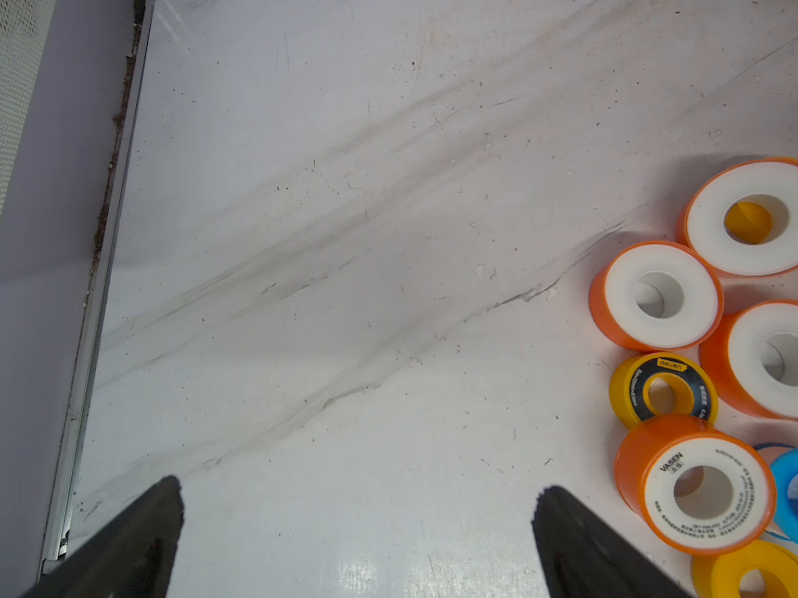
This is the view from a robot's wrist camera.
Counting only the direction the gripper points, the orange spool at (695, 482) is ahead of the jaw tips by 9 cm.
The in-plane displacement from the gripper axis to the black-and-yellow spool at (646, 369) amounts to 19 cm right and 5 cm down.
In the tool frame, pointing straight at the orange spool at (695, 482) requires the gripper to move down.
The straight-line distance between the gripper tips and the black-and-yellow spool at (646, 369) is 24 cm.
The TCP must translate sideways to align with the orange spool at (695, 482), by 21 cm right.
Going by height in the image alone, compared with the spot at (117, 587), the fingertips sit higher.
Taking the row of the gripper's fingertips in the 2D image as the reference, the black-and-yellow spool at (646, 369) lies above it.
